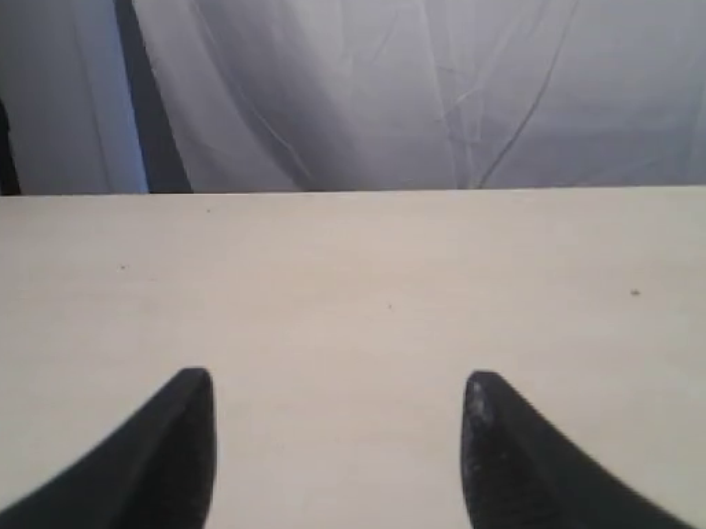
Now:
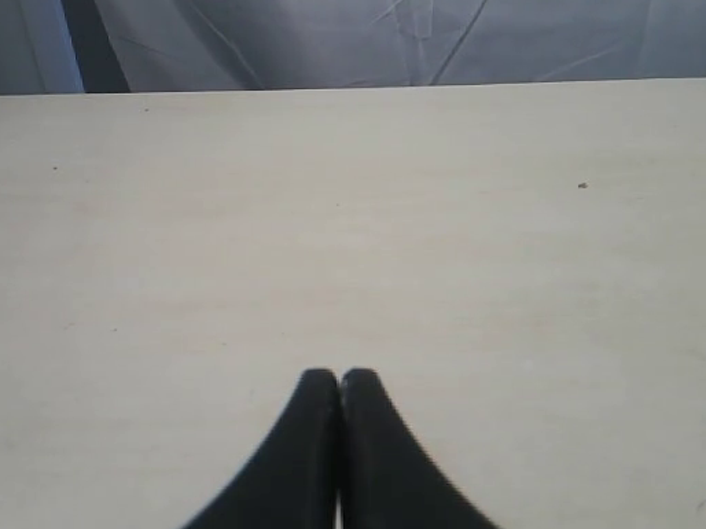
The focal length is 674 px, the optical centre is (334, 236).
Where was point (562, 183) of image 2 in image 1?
[617, 295]
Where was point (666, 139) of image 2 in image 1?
out of view
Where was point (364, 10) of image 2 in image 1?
[416, 116]
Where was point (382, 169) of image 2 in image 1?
[436, 275]
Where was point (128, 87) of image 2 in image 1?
[190, 186]
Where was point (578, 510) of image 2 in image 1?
out of view
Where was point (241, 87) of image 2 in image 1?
[298, 187]
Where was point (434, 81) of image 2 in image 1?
[483, 183]
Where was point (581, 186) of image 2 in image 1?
[637, 298]
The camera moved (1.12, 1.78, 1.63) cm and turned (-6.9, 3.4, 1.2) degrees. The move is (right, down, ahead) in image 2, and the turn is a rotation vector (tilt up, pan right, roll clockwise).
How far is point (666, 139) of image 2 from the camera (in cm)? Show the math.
In image 1: out of view, so can't triangulate
Depth ~ 56.7 cm
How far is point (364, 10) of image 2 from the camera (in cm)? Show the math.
In image 1: (416, 116)
Lens distortion: small
Corrected for the turn = (416, 116) rotated by (6.9, -3.4, -1.2) degrees = (374, 30)
Parallax in y = 30 - 10 = 20 px
Pixels from centre = 30 - 236 = -206 px
Depth = (focal length * move down - pixels from centre * move ahead) / parallax = (674 * 1.78 - (-206) * 1.63) / 20 = (1199.72 - (-335.78)) / 20 = 1535.5 / 20 = 76.8 cm
